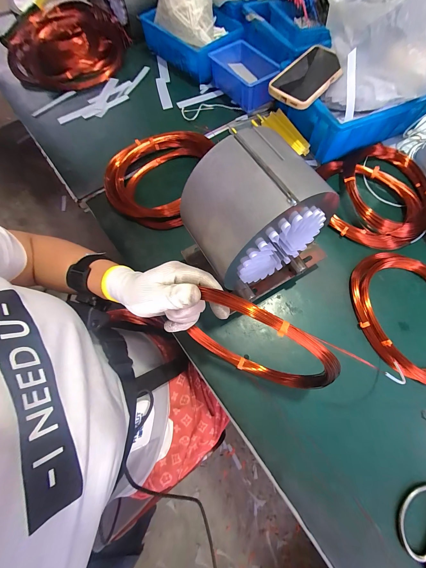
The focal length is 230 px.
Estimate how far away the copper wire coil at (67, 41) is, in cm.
54.3
